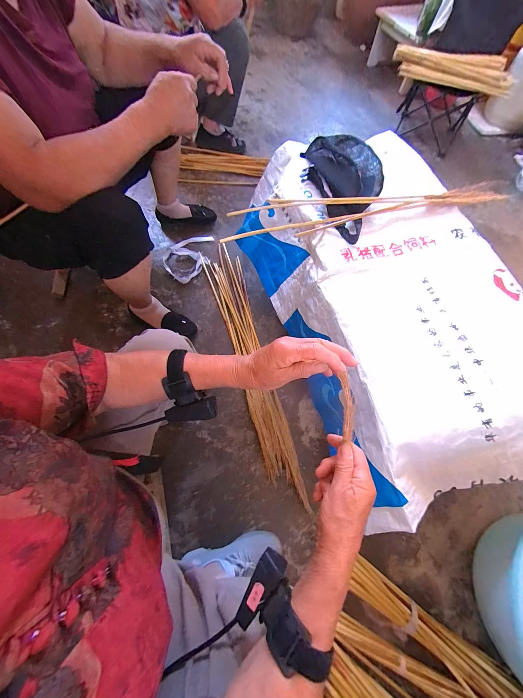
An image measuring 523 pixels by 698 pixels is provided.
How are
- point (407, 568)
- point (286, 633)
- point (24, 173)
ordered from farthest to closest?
point (407, 568) > point (24, 173) > point (286, 633)

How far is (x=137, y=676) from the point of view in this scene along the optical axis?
19.1 centimetres

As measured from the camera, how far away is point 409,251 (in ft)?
2.062

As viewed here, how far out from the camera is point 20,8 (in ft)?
1.307

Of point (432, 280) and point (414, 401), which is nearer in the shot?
point (414, 401)

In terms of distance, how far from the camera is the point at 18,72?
1.392 ft

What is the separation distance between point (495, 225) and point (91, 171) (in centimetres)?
149.0

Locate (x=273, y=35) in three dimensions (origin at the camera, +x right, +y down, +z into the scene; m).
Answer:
(0.088, -2.348, 1.849)

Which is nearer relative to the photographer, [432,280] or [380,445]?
[380,445]

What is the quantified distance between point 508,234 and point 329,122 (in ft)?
3.722

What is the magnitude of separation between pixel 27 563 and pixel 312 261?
0.664 m

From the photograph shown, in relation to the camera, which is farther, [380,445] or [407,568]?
[407,568]

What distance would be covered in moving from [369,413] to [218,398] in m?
0.446

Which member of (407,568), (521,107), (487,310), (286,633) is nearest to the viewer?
(286,633)

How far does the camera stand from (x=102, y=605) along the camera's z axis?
202mm

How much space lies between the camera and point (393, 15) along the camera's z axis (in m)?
1.279

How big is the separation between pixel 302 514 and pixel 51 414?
64.7 centimetres

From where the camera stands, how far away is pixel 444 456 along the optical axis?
47.4 cm

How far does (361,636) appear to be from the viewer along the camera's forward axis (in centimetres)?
53.6

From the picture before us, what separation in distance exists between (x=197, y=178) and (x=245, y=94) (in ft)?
2.447

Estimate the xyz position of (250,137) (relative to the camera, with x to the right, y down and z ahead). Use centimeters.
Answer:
(-5.5, -108.7, 126.8)

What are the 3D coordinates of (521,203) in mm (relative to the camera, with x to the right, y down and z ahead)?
(1177, -661, 1120)

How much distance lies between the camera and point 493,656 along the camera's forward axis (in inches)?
21.28
